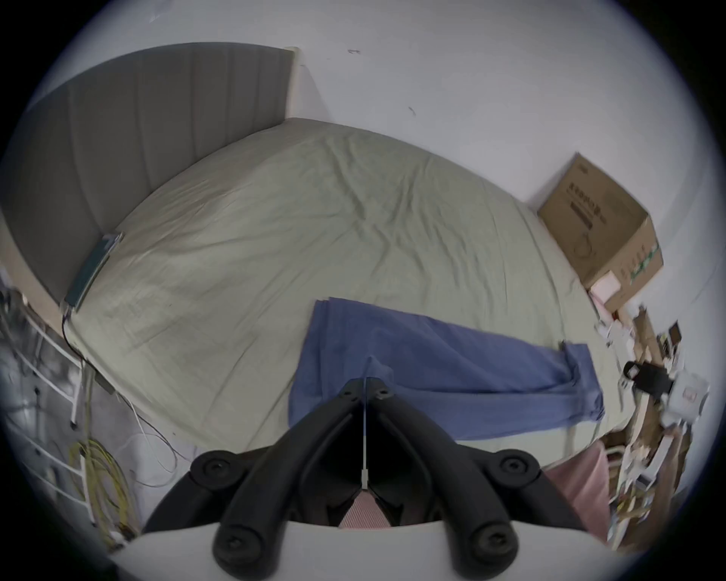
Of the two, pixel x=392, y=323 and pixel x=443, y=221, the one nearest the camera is pixel x=392, y=323.
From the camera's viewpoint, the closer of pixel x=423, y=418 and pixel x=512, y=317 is pixel x=423, y=418.
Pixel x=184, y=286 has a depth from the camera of 8.4 inches.
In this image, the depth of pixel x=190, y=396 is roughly 6.0 inches.
